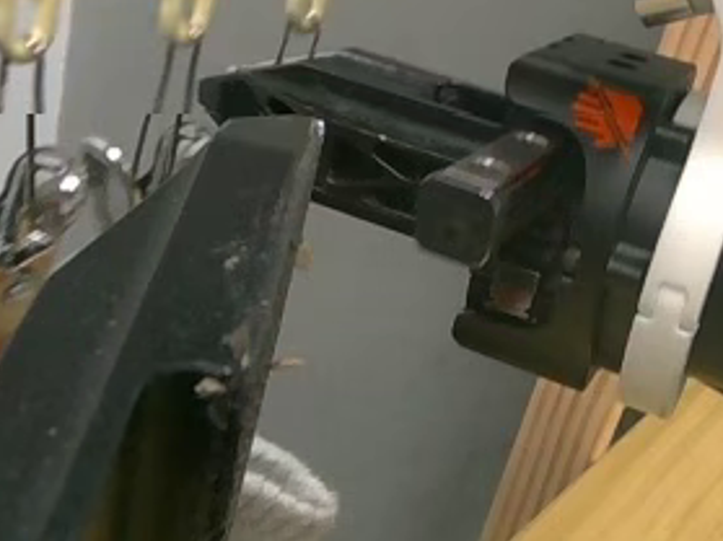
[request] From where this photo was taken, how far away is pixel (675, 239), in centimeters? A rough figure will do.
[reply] approximately 15 cm
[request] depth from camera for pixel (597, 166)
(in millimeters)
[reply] approximately 151 mm
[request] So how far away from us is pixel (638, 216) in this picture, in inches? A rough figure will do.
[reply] approximately 6 in
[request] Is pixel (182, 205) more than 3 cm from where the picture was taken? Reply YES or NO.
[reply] YES
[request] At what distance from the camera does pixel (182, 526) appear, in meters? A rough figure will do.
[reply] approximately 0.07 m
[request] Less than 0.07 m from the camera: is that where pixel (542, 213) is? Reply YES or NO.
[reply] NO
